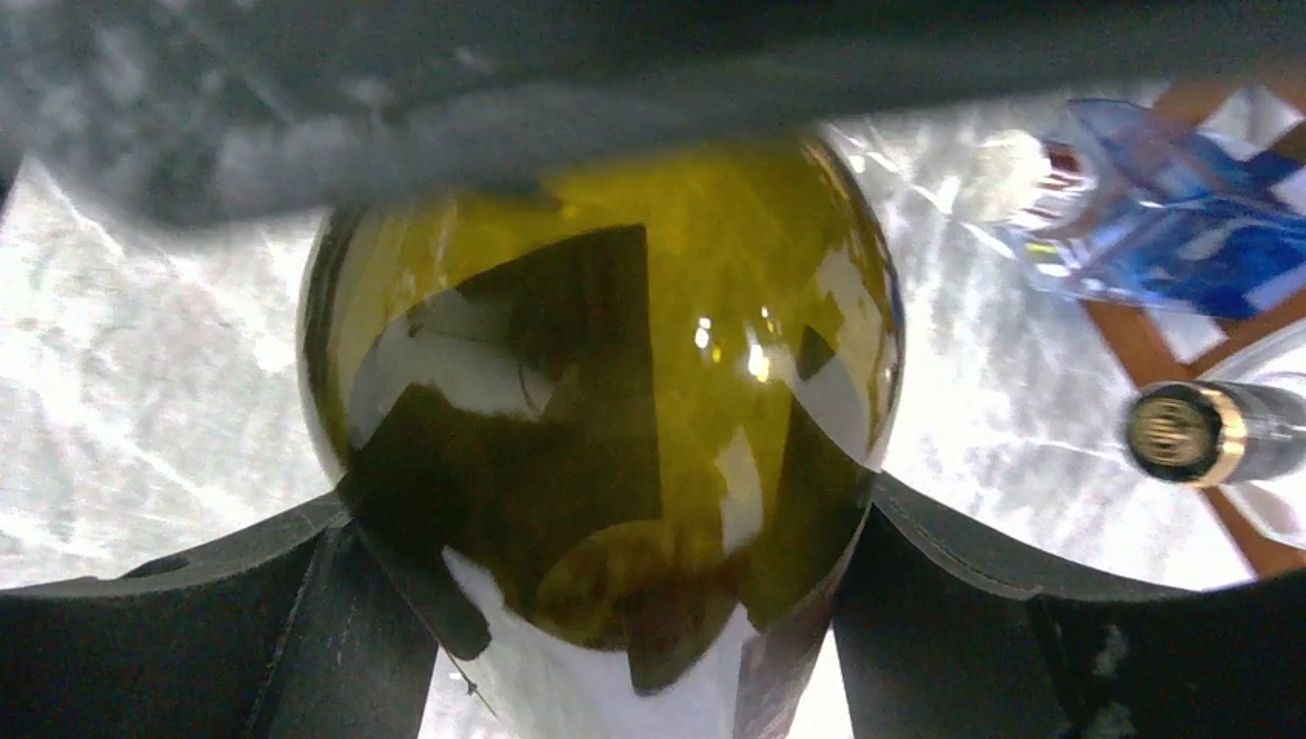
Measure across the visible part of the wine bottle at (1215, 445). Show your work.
True span ≈ 2.7 cm
Edge pixels: (1215, 382), (1215, 484)
Apparent span = 484 - 382 = 102 px
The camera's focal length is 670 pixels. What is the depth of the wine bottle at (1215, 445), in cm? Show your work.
Distance from the camera = focal length · true span / apparent span = 670 · 2.7 / 102 = 17.7 cm
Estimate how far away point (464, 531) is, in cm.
6.9
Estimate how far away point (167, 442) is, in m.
0.206
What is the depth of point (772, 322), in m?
0.067
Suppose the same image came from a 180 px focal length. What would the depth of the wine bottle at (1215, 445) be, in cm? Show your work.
Distance from the camera = focal length · true span / apparent span = 180 · 2.7 / 102 = 4.8 cm
